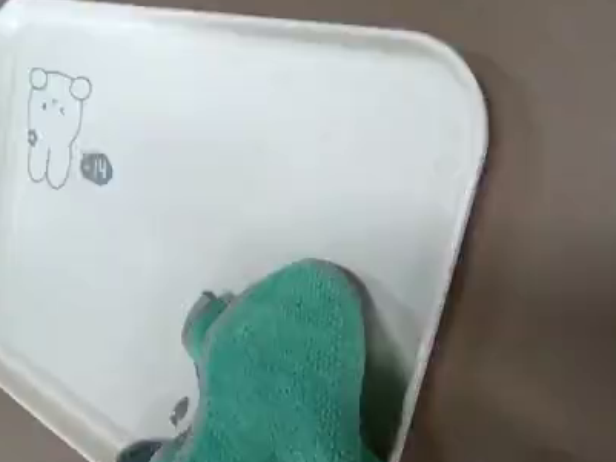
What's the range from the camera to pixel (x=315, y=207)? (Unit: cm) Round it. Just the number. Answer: 23
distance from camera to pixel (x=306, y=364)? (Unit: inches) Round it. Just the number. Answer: 7
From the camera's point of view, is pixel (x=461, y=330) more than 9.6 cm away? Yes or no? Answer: yes
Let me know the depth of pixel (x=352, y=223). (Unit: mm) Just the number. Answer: 217
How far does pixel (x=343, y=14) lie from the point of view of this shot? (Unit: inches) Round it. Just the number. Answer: 9
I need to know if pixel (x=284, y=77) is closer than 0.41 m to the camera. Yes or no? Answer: yes
